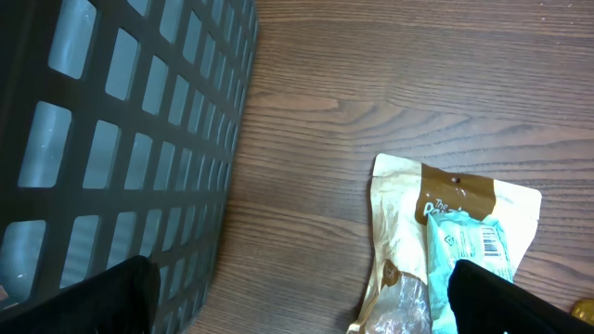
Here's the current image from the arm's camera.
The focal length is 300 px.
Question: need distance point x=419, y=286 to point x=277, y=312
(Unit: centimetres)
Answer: 14.4 centimetres.

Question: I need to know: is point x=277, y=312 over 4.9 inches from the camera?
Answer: Yes.

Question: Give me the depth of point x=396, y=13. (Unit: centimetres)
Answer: 31.7 centimetres.

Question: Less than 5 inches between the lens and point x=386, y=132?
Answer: No.

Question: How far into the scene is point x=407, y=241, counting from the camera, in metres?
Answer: 0.257 metres.

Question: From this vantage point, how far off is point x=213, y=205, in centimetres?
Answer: 25.9 centimetres.

